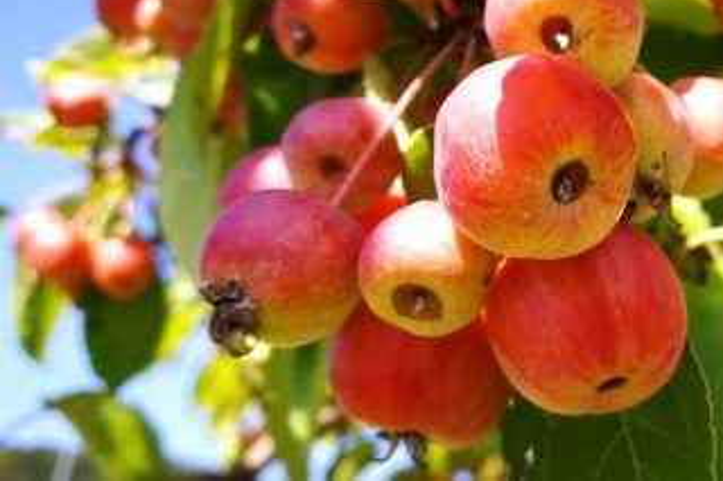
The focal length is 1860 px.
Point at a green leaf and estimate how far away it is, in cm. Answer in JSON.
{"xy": [195, 123], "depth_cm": 34.8}
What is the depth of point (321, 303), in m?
0.26
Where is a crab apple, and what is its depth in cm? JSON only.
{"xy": [534, 159], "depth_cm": 23.2}
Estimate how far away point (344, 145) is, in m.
0.28
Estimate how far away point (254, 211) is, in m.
0.26
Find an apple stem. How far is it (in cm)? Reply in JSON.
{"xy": [394, 118], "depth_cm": 28.2}
